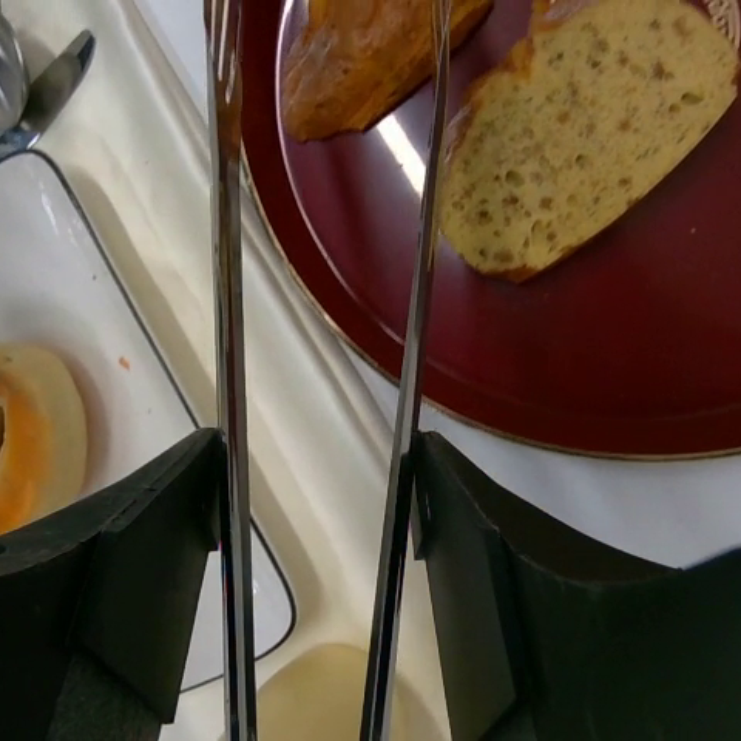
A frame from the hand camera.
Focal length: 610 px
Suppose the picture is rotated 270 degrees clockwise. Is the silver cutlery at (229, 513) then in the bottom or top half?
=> Bottom
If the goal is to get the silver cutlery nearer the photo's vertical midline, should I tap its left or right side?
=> Left
